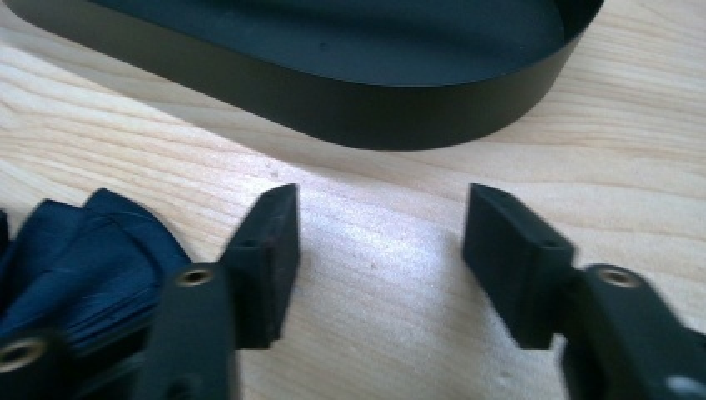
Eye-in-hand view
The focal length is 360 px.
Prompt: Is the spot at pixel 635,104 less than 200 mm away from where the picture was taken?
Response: Yes.

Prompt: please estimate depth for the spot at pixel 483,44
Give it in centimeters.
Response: 15.2 cm.

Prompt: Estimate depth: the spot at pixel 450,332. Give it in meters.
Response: 0.100 m.

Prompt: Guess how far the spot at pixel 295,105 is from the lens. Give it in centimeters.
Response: 12.0 cm.

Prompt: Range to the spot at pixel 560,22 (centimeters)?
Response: 15.6 cm.

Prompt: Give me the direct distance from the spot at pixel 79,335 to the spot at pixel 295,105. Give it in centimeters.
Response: 8.5 cm.

